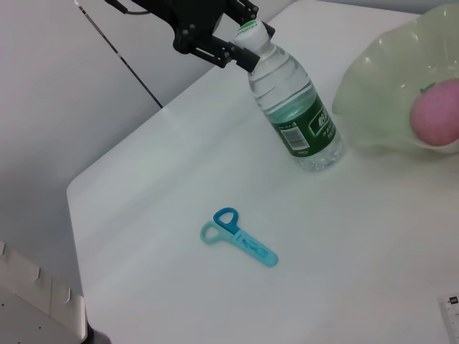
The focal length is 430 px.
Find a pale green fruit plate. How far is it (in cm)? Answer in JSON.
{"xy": [414, 55], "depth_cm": 49.6}
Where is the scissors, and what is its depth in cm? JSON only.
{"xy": [230, 233], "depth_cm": 49.0}
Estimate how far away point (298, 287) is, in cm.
40.0
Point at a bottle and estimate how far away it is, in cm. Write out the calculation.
Location: (284, 92)
Edge pixels: (240, 28), (333, 163)
Size in pixels = √((333 − 240)² + (163 − 28)²) = 164 px
Physical size ≈ 17.9 cm
Distance = focal length × physical size ÷ size in pixels = 430 × 17.9 ÷ 164 = 46.9 cm
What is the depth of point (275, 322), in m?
0.389
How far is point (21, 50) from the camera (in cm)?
74.5
